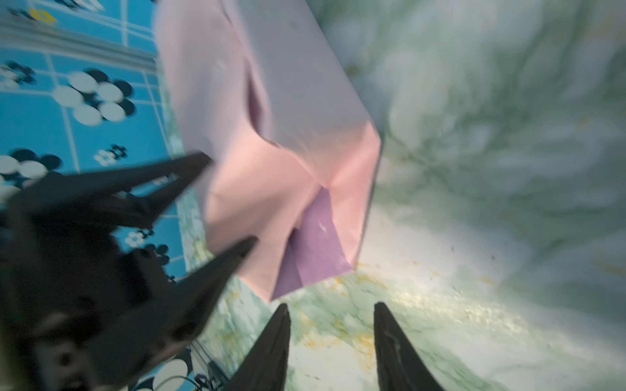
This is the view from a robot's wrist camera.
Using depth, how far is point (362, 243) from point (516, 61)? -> The distance separating point (362, 243) and point (516, 61) is roughly 12.5 centimetres.
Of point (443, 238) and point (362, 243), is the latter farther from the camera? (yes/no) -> Yes
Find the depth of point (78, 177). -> The photo places point (78, 177) at a depth of 11.6 centimetres.
